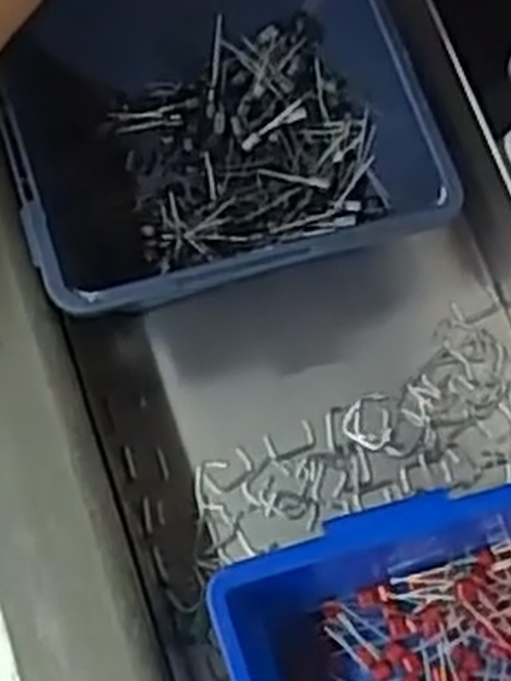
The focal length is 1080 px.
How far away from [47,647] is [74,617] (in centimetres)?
1.1

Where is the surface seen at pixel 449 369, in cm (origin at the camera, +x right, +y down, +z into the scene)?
(6.9, 1.1, 38.7)

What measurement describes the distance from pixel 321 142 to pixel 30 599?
0.194 metres

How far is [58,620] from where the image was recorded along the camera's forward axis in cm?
30.1

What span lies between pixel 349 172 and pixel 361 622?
0.158m

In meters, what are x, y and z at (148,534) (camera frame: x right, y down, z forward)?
(-0.037, 0.066, 0.368)

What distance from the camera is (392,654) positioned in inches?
13.87

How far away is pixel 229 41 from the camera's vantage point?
1.327 feet

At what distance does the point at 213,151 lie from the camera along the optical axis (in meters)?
0.400

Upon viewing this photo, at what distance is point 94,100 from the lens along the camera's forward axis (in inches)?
15.97

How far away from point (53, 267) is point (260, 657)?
14.3 centimetres

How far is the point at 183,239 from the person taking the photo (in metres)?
0.389

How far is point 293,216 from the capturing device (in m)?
0.388

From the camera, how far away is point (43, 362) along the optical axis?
0.324 metres

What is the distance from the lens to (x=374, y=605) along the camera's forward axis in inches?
14.06

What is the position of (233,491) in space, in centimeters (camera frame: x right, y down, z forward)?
(-0.8, 5.3, 37.4)
